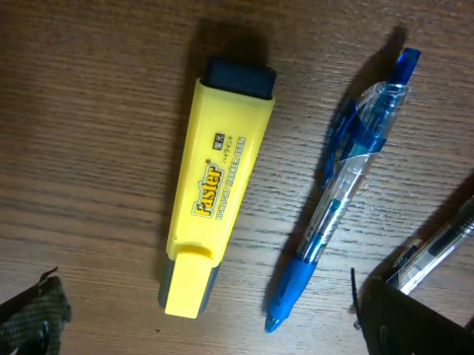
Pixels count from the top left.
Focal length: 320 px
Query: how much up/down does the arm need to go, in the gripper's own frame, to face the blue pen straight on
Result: 1.2 centimeters up.
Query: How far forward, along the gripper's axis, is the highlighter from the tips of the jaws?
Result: Roughly 3.3 centimeters.
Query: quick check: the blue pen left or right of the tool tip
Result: Right.
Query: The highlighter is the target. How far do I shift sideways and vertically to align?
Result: 0.1 centimeters to the right and 2.1 centimeters up.
